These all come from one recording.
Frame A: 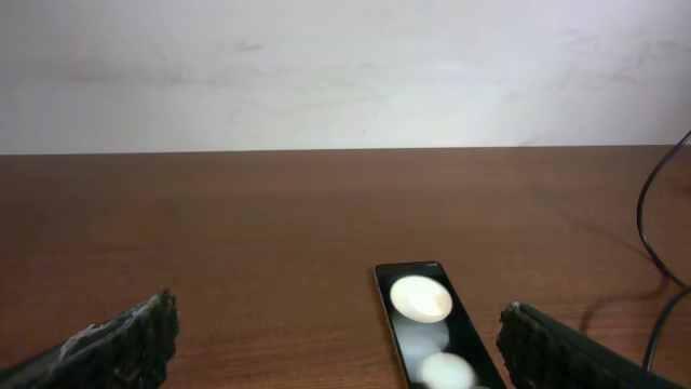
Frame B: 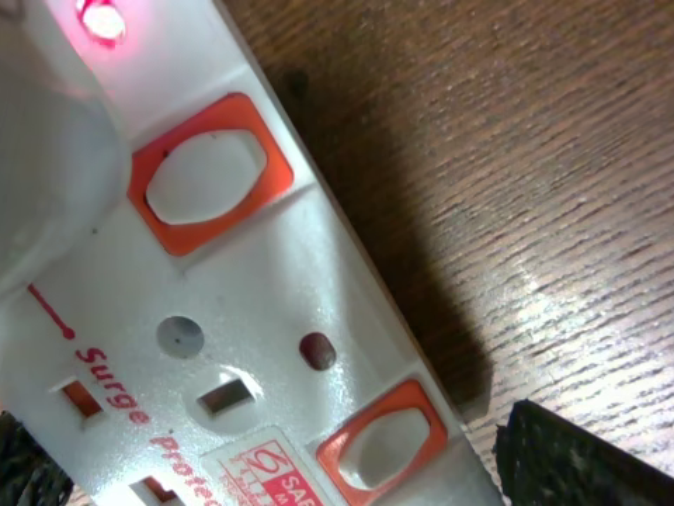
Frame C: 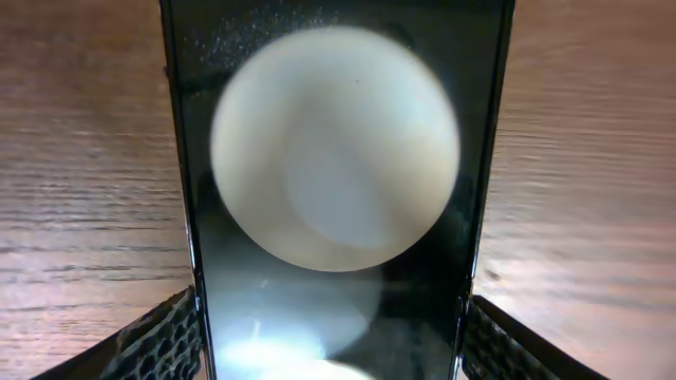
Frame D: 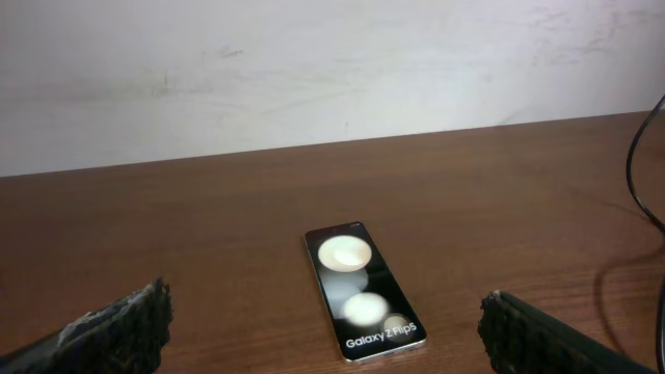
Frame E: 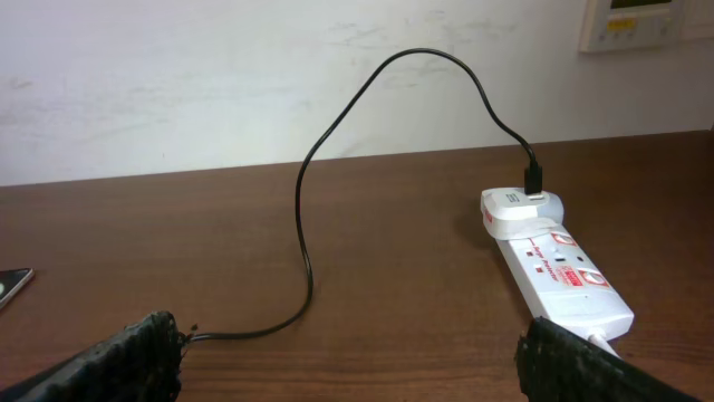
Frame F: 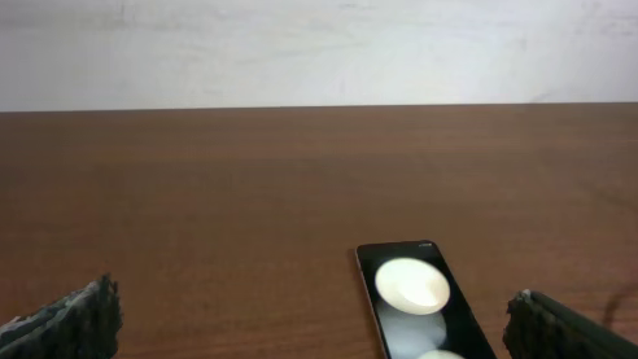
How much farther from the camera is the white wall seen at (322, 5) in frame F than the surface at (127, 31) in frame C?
46.8 centimetres.

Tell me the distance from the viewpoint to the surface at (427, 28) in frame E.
52.8 centimetres.

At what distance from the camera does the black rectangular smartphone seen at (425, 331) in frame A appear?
29.4 centimetres.

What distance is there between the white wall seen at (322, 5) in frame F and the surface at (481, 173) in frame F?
29.7 centimetres.

